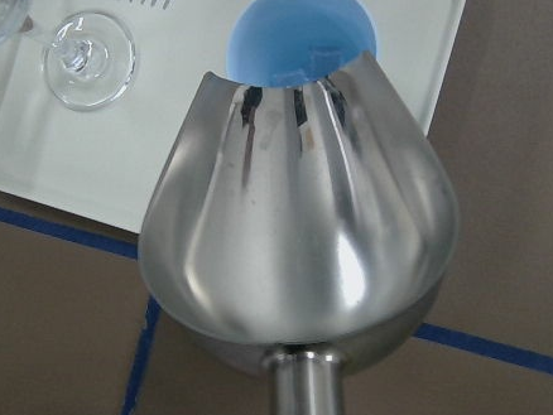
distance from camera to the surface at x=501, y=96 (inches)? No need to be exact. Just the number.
14
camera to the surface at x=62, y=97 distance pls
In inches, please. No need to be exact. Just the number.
16
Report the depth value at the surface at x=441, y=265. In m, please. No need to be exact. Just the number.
0.16
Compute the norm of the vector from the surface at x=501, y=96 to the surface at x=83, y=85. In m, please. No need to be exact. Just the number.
0.27
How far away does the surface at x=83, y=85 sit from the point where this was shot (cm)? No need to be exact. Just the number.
39
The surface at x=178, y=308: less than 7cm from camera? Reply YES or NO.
NO
